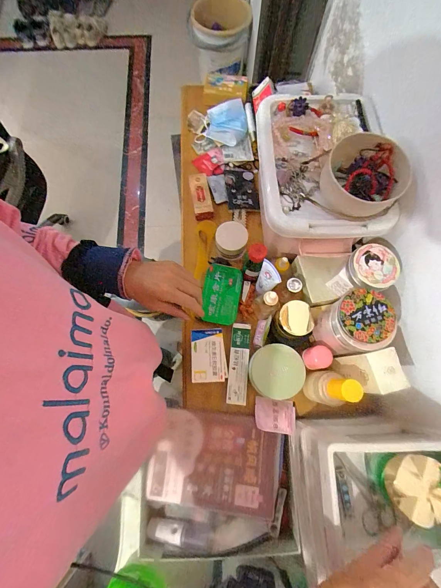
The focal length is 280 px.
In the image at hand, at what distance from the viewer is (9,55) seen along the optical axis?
5.648 ft

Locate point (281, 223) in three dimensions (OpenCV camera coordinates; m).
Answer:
(0.089, -0.103, 0.403)

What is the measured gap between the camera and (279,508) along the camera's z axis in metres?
0.473

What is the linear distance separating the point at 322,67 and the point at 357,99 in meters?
0.299

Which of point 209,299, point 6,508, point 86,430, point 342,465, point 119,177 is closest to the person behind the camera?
point 6,508

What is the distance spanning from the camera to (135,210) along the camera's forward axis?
5.276 feet

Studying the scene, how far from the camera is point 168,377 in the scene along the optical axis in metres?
0.468

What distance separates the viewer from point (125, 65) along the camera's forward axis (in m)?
1.726

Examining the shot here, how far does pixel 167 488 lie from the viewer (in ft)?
1.458

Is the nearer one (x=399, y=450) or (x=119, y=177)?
(x=399, y=450)

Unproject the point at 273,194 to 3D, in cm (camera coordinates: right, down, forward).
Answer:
(7.9, -14.9, 41.3)

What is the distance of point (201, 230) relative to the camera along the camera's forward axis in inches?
22.27

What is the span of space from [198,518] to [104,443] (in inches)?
12.31

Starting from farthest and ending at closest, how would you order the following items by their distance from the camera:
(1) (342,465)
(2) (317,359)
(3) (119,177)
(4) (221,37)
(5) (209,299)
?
(3) (119,177) → (4) (221,37) → (5) (209,299) → (2) (317,359) → (1) (342,465)

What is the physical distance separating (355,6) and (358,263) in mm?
518

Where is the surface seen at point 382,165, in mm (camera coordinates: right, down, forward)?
(229, -182, 389)

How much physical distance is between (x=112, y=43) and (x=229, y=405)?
2277mm

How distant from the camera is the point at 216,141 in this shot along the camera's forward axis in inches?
24.47

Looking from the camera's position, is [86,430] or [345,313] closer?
[86,430]

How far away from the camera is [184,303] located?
15.13 inches

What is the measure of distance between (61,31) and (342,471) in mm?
2590

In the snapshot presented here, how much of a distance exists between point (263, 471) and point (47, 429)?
0.365 metres

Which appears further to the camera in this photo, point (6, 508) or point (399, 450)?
point (399, 450)
